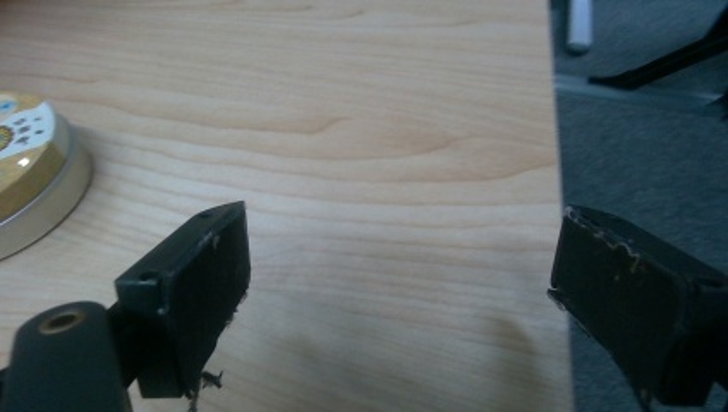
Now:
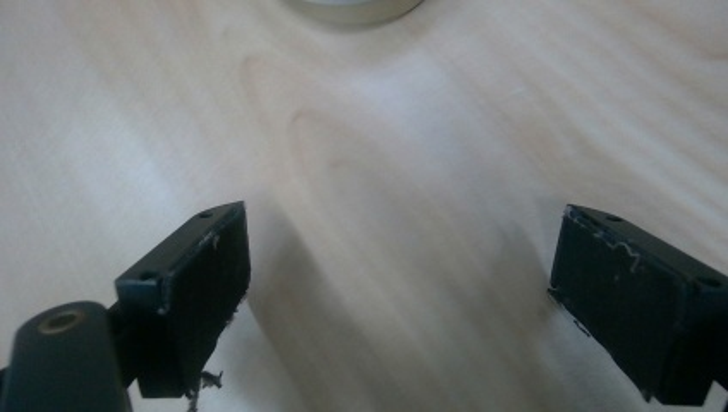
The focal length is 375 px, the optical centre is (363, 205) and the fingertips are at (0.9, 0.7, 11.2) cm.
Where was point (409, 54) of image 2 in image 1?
[77, 249]
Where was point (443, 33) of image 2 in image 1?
[103, 219]
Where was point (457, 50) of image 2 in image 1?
[123, 224]
